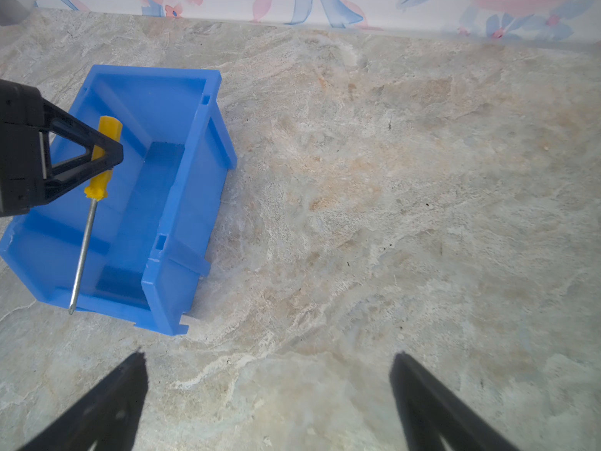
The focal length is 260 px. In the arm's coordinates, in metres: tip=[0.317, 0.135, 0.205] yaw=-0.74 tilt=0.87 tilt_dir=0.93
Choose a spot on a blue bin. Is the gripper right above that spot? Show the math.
Blue bin: at (176, 212)
Spot straight below the gripper: (293, 345)
Error right in the picture ≈ -0.089 m
Error up in the picture ≈ 0.097 m
Picture right, in the arm's axes = (cos(yaw), sin(yaw)) = (cos(-0.74), sin(-0.74)) = (0.738, -0.674)
Picture up, in the arm's axes = (-sin(yaw), cos(yaw)) = (0.674, 0.738)
Move = error right × picture right + error up × picture up = -0.089 × (0.738, -0.674) + 0.097 × (0.674, 0.738) = (0.000, 0.132) m
Goal = tip + move = (0.317, 0.135) + (0.000, 0.132) = (0.317, 0.267) m
Distance to move = √(0.000² + 0.132²) = 0.132 m
Lined up (within 0.02 m)? 0.132 ≥ 0.02, so no
